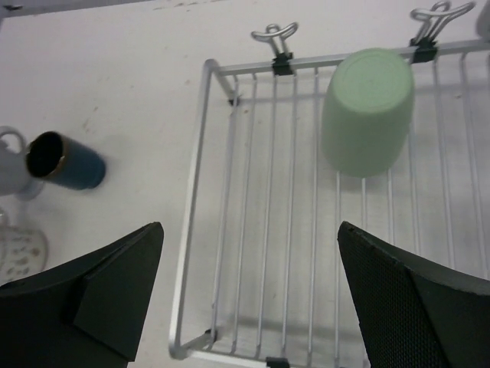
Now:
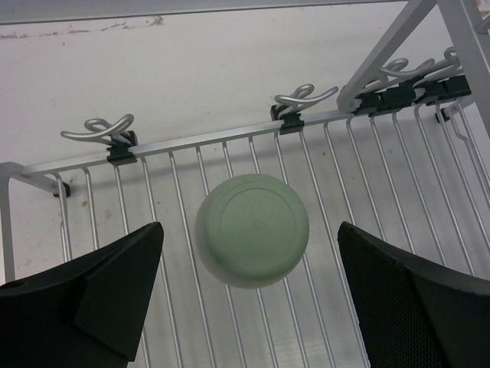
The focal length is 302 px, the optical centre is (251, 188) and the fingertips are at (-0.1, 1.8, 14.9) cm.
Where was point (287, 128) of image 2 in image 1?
[420, 54]
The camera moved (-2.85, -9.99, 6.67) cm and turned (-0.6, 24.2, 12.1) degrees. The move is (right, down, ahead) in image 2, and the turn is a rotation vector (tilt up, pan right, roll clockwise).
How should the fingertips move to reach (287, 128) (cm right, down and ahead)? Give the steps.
Same point in image 1: (420, 54)
Lens distortion: small
With the camera's turn undone = (420, 54) rotated by (0.6, -24.2, -12.1) degrees = (251, 48)
Shift in y = 48 - 128 = -80 px
Pixels from centre = 48 - 188 = -140 px
Depth = (focal length * move down - pixels from centre * move ahead) / shift = (302 * (-9.99) - (-140) * 6.67) / (-80) = (-3016.98 - (-933.8)) / (-80) = -2083.18 / (-80) = 26.0 cm
Right of the camera = (x - centre x) * depth / focal length = (287 - 251) * 26.0 / 302 = 3.1 cm
Down from the camera = (y - centre y) * depth / focal length = (128 - 188) * 26.0 / 302 = -5.2 cm
From the fingertips = (right, down, depth) - fingertips = (3.1, -5.2, 26.0) - (-0.1, 1.8, 14.9) = (3.2, -7.0, 11.1) cm
Between the fingers? no
